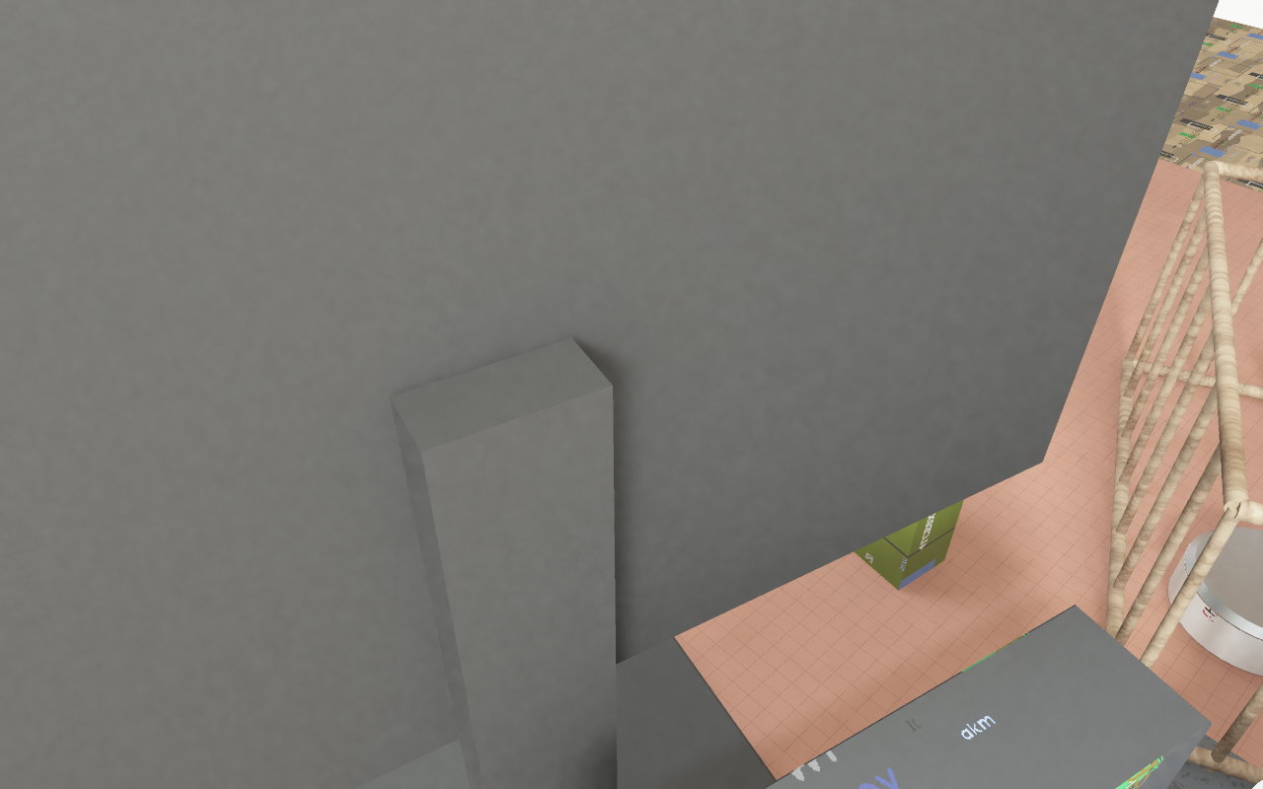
camera range to point column 877, row 571: 571 mm
shallower of point column 688, row 643 and point column 981, row 11: point column 981, row 11
distance camera to point column 640, row 427: 320 mm
depth reading for point column 440, row 664: 339 mm
point column 1166, row 148 camera range: 3109 mm
measured depth of point column 1200, row 638: 526 mm
